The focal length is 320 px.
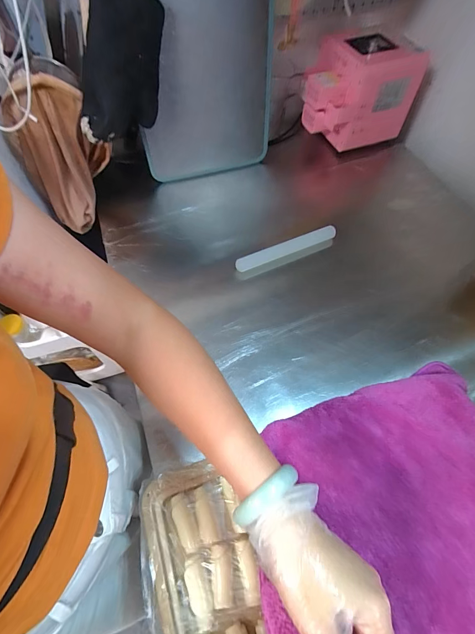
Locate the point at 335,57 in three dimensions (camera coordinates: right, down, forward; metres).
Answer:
(0.207, -0.547, 0.704)

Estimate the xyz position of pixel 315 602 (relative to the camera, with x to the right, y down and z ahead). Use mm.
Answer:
(50, 184, 196)

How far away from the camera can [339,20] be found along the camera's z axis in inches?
30.97

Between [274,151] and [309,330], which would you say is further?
[274,151]

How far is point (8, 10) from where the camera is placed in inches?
21.22

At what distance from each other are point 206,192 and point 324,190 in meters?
0.303

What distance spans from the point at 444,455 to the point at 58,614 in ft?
1.587

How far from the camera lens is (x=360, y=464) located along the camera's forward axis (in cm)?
42.7

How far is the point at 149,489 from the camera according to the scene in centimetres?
41.2

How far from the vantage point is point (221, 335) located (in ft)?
1.861

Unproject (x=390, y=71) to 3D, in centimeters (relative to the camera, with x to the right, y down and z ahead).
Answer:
(32.2, -51.6, 70.1)

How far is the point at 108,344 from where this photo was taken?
285mm

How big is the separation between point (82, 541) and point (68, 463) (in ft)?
0.258

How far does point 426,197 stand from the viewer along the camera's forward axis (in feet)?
2.487

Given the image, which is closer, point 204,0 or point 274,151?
point 204,0

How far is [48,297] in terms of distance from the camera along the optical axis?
0.226 meters

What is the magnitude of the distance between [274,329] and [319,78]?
584 mm

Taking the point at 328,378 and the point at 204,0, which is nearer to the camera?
the point at 328,378

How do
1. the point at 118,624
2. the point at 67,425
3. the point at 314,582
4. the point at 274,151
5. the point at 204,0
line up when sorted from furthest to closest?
the point at 274,151 > the point at 204,0 > the point at 118,624 > the point at 67,425 > the point at 314,582

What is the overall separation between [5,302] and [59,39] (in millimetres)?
725

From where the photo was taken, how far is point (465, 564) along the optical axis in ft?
1.201

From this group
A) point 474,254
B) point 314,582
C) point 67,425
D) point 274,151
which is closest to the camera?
point 314,582

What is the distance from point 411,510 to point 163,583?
319 millimetres
